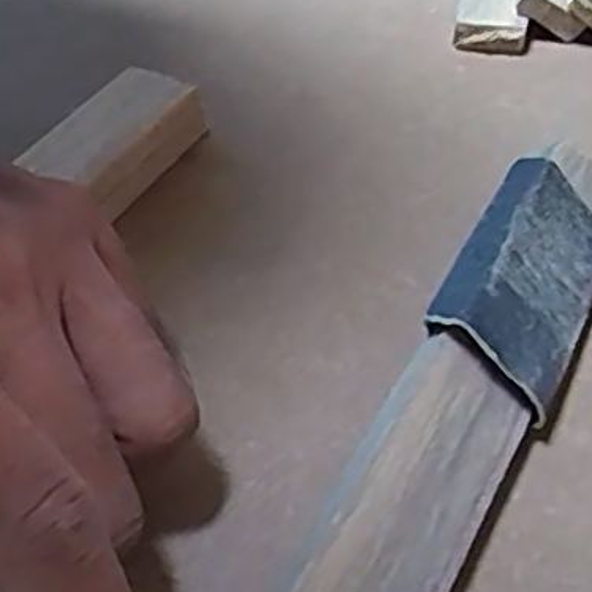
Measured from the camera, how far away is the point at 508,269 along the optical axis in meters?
0.213

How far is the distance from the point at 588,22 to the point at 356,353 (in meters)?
0.164

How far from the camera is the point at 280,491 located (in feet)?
0.676

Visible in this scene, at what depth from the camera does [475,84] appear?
12.19 inches

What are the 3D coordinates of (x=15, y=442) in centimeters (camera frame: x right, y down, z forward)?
(-4.6, 2.4, 15.4)

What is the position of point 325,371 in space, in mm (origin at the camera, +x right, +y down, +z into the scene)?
(7, 18, 230)

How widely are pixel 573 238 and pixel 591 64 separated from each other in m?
0.115

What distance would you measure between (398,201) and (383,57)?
0.077 m

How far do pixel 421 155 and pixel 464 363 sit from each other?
0.100 meters

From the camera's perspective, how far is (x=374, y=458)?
0.605 ft

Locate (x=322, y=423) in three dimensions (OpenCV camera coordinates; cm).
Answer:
(0.6, 2.9, 21.8)

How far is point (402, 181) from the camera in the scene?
0.278 metres

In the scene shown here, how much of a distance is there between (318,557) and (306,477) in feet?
0.125

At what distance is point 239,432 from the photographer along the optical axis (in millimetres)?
218

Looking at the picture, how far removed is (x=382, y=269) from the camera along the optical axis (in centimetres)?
25.1

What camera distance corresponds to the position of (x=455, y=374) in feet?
0.659

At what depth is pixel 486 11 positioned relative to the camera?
323mm
